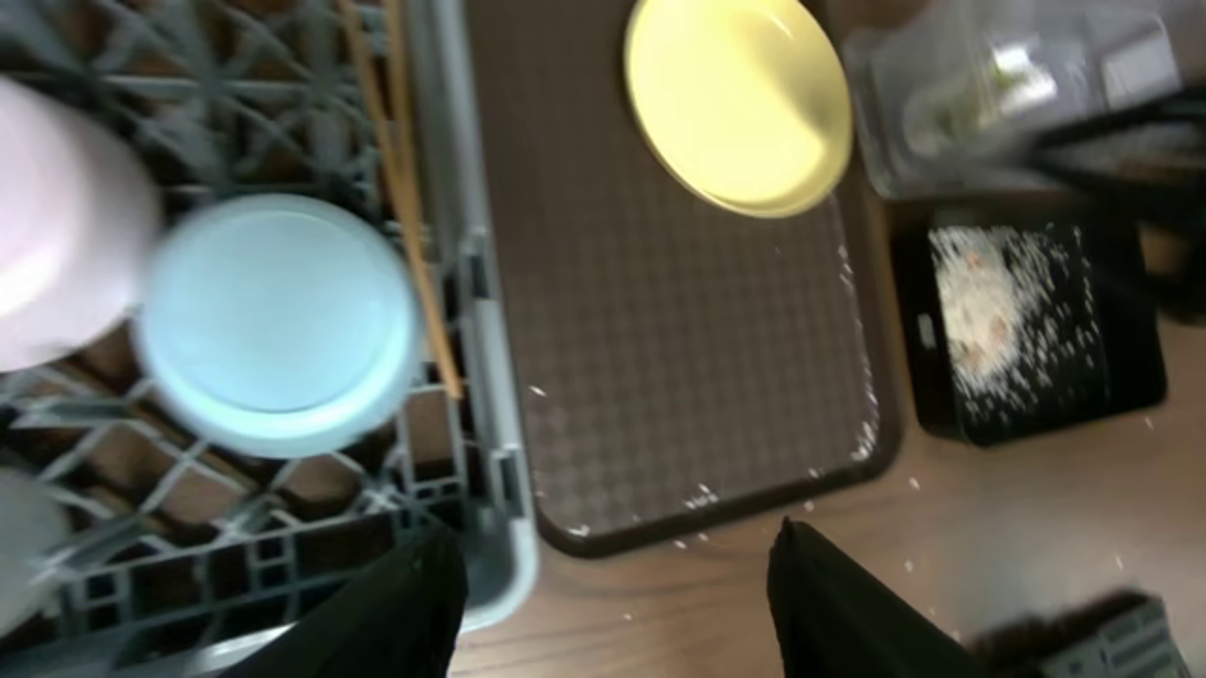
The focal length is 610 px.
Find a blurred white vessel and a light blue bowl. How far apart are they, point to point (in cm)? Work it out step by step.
Blurred white vessel: pixel (48, 234), depth ≈ 21.4 cm
Light blue bowl: pixel (279, 326), depth ≈ 23.6 cm
Gap across the image ≈ 7.7 cm
Depth gap = 23.6 − 21.4 = 2.2 cm
Straight-line distance = √(gap across the image² + depth gap²) = √(7.7² + 2.2²) = 8.0 cm
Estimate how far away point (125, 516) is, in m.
0.270
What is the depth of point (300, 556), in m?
0.304
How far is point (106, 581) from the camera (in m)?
0.272
